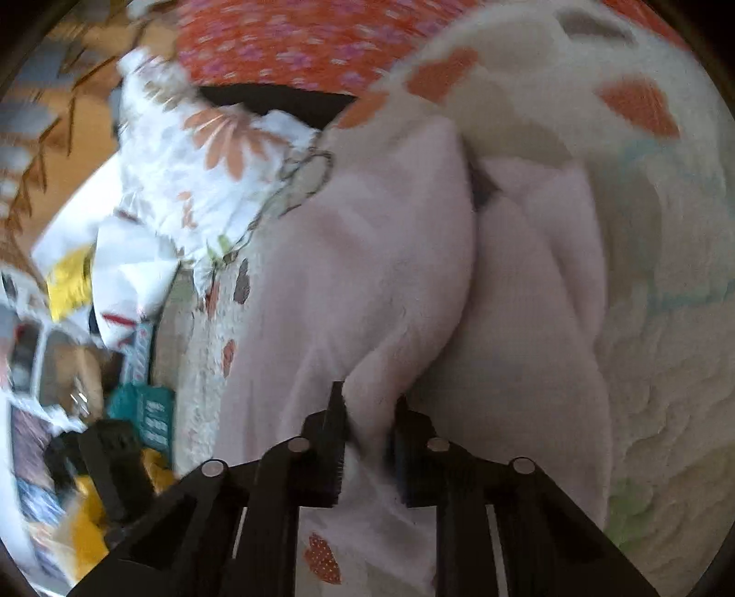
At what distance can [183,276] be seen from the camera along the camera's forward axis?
2.508 ft

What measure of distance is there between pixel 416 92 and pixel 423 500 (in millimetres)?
300

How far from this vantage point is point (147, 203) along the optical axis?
433mm

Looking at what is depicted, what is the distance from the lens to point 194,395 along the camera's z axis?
504 mm

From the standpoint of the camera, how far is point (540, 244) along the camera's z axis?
108 millimetres

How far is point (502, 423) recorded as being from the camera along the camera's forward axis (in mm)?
104

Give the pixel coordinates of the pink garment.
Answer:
(377,256)

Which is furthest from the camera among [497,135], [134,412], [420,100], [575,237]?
[134,412]

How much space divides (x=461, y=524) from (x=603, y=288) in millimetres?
108

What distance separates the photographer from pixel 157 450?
0.568 metres

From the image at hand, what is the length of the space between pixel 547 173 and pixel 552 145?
1.00 inches

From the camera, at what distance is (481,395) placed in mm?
114

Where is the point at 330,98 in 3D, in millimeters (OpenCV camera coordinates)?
(-50, -332, 335)

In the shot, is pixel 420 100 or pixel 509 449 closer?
pixel 509 449

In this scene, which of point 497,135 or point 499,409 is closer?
point 499,409

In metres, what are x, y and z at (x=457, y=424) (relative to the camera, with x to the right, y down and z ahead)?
(0.043, 0.049, 0.117)

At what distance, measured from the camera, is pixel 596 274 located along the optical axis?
9.1 cm

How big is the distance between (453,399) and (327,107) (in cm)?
43.2
